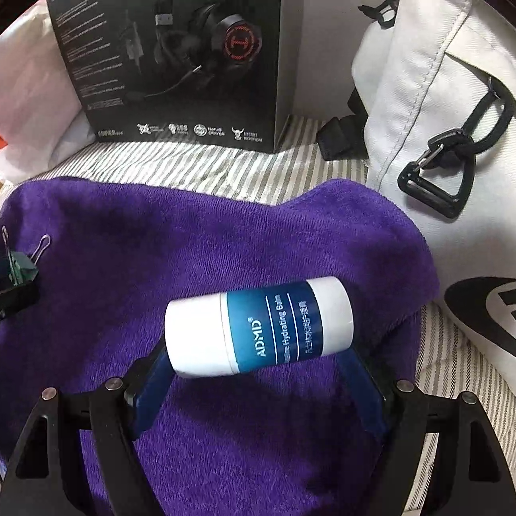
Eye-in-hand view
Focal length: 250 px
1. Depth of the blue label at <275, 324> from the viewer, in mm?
About 91 millimetres
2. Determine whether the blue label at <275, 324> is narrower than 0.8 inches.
No
